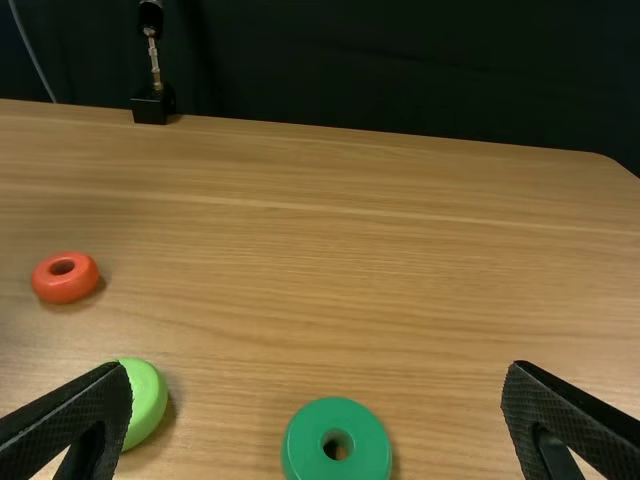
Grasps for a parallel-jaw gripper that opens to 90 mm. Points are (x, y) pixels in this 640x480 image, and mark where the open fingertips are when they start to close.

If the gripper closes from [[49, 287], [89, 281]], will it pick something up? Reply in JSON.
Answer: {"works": false, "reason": "too_narrow"}

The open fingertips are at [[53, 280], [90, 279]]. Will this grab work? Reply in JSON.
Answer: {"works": false, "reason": "too_narrow"}

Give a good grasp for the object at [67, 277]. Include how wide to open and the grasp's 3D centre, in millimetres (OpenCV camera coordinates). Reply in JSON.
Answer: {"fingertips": [[19, 301], [113, 269]], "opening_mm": 65, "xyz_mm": [-186, 33, 293]}

